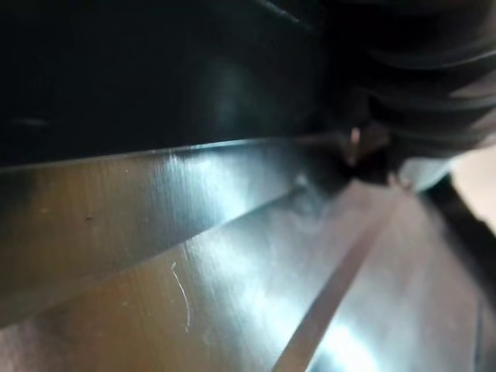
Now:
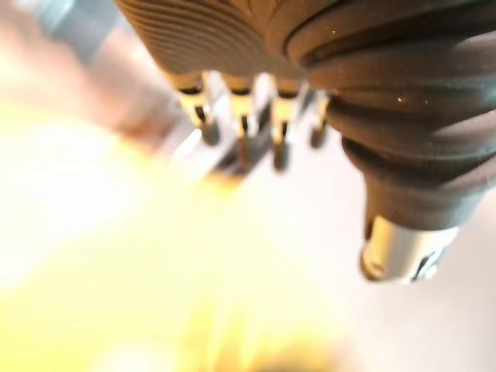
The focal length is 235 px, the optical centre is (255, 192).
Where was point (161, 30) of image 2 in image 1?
moved
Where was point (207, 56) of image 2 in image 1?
moved
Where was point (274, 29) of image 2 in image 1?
moved
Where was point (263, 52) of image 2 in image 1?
moved
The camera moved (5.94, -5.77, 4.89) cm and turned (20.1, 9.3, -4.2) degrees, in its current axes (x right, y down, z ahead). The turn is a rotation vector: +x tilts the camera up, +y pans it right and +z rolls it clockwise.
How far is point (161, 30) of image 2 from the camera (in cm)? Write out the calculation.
In image 1: it moved, so can't triangulate
Depth by eye ~ 7.9 cm
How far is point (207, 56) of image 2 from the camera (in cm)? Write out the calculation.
In image 1: it moved, so can't triangulate
Depth by eye ~ 8.7 cm
